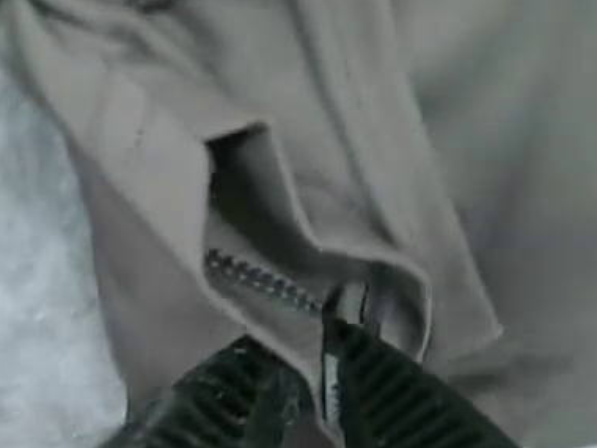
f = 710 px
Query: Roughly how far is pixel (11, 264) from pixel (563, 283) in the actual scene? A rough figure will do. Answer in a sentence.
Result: The distance is about 13 cm.
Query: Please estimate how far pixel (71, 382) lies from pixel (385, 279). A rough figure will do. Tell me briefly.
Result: Roughly 8 cm in a straight line.
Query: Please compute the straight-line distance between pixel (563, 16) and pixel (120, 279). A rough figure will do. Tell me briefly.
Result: Roughly 11 cm.
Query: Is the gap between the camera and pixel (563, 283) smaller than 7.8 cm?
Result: no
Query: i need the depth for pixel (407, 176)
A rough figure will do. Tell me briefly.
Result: Depth: 16 cm.
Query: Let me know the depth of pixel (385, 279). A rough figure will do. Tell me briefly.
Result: About 17 cm.
